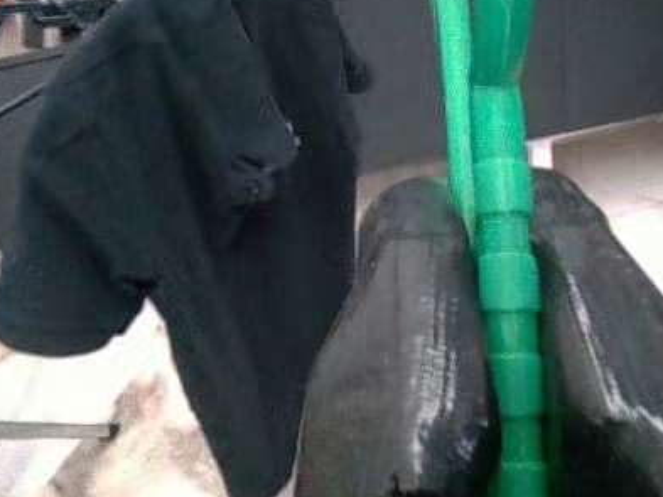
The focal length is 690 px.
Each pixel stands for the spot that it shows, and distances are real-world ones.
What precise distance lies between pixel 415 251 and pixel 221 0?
450 millimetres

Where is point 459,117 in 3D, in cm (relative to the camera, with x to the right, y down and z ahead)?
(1.6, -1.6, 8.1)

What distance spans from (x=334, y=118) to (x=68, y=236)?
269 millimetres

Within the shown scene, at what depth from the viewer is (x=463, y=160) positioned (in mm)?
79

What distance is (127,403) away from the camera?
1180 mm

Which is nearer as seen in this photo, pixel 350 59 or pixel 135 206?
pixel 135 206

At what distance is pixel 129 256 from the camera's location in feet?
1.62

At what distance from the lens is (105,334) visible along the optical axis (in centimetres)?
51.8

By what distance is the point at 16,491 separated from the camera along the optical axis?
1078mm

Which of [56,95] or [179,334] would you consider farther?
[179,334]

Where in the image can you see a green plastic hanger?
(500, 130)

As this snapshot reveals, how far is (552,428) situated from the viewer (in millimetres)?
62

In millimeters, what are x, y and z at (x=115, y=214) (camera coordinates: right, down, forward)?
(-149, -24, 475)

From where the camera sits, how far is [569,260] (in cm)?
6.7

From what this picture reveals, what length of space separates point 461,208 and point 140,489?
41.85 inches

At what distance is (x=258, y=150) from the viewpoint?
1.710 feet

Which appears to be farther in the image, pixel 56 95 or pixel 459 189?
pixel 56 95

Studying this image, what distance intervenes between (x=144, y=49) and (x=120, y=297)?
182mm
